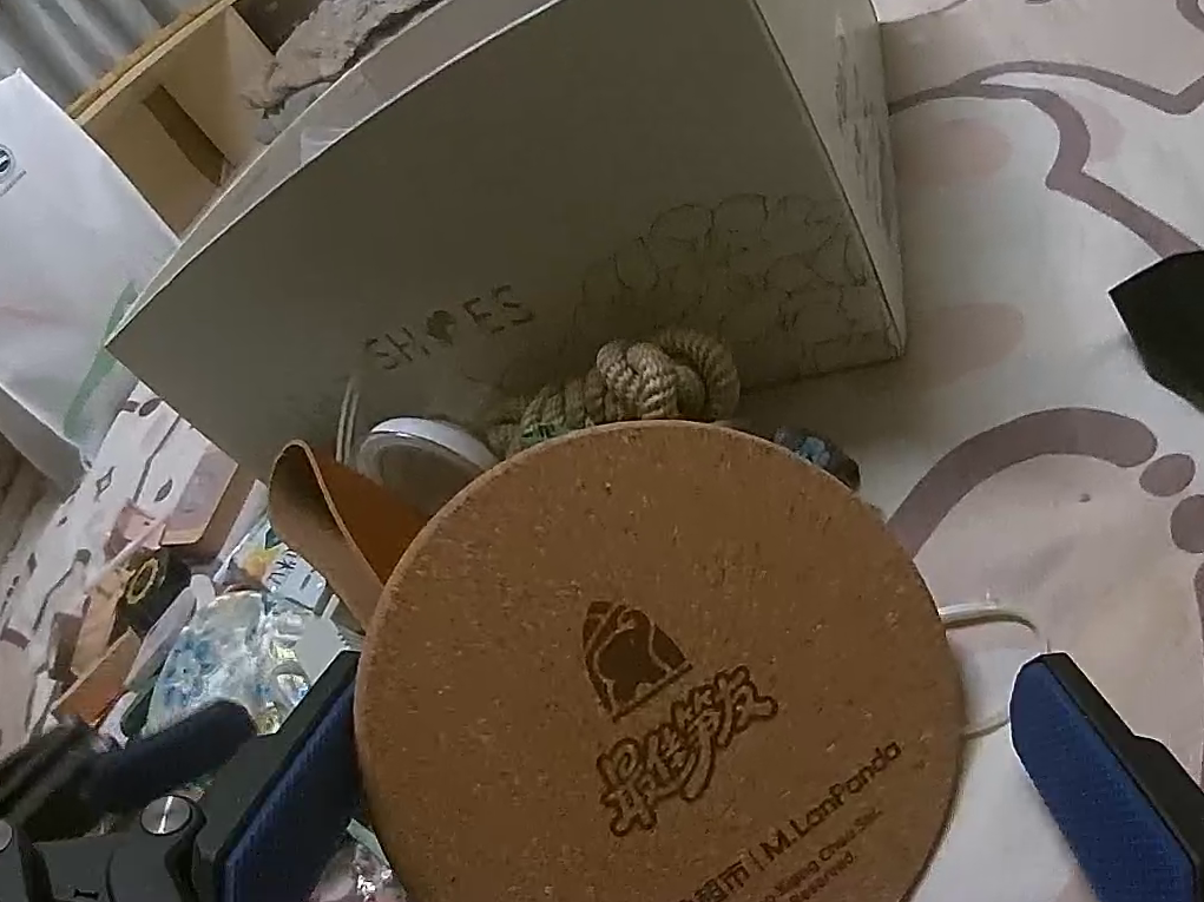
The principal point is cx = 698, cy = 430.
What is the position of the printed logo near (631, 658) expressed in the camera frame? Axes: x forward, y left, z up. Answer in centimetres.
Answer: (9.9, 1.1, -2.9)
